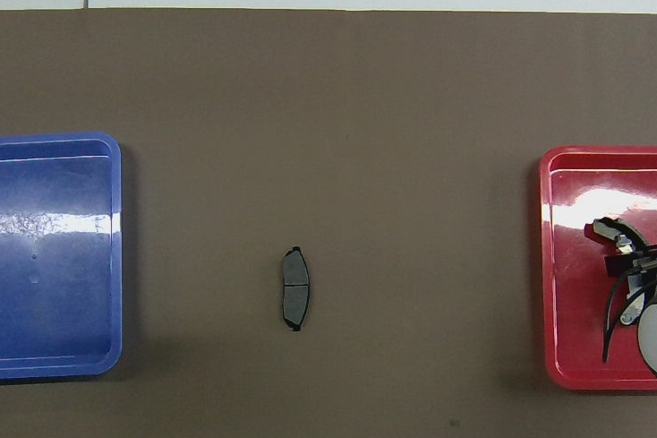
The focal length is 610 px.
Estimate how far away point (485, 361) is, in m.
0.843
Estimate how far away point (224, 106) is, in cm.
88.7
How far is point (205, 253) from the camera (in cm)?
86.1
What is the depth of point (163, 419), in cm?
84.0
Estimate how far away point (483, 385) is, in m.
0.841
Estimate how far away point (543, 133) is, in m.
0.881
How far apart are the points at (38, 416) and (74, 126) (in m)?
0.407
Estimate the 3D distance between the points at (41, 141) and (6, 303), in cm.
22.9
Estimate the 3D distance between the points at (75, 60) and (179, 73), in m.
0.151
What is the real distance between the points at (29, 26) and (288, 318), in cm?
57.8
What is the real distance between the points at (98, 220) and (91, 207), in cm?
2.4
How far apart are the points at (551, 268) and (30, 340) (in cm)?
72.2
